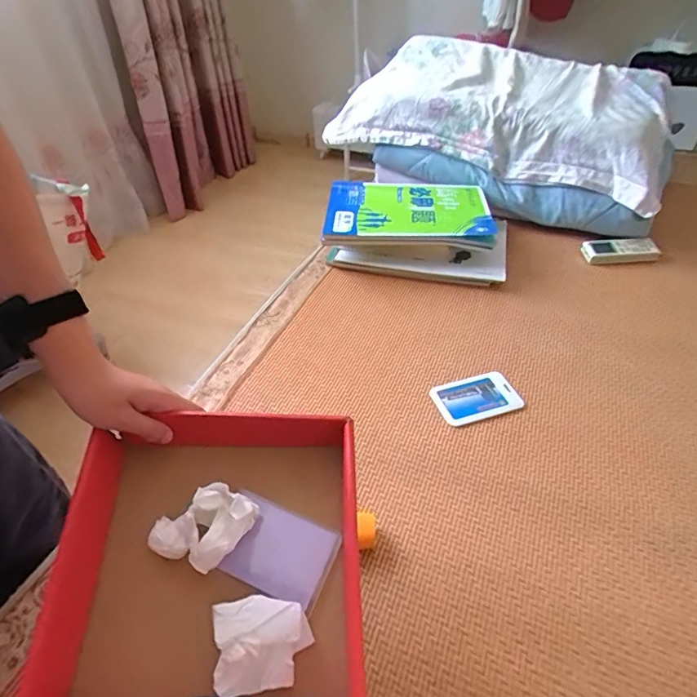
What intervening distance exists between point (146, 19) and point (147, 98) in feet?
0.815

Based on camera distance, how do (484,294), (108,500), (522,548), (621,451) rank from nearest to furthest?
(108,500) < (522,548) < (621,451) < (484,294)

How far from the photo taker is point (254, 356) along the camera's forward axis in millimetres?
678

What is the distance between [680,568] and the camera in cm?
45.6

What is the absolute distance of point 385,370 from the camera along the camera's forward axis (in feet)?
2.156

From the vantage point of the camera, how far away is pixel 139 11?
160.6 cm

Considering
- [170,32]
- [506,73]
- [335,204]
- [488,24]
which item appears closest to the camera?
[335,204]

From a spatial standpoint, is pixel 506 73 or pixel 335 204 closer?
pixel 335 204

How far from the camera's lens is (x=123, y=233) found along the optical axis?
6.039ft

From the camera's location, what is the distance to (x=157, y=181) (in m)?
1.888

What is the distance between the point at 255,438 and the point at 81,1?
1790 millimetres

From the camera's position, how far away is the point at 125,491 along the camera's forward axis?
1.321 ft

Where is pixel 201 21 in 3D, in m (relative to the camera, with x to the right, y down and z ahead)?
(-0.600, -1.339, 1.905)

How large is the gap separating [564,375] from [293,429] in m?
0.414

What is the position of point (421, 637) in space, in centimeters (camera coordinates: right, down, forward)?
(6.6, 25.9, 41.7)

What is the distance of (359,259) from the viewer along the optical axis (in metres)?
0.842

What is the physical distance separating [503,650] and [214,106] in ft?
7.494

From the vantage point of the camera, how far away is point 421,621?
0.428 meters

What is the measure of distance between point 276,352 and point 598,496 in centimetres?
44.6

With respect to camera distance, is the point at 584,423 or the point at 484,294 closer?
the point at 584,423

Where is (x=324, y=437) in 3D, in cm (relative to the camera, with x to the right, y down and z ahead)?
(-2.2, 8.0, 42.2)

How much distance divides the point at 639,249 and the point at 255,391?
0.727 meters

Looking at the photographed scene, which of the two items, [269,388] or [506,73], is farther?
[506,73]
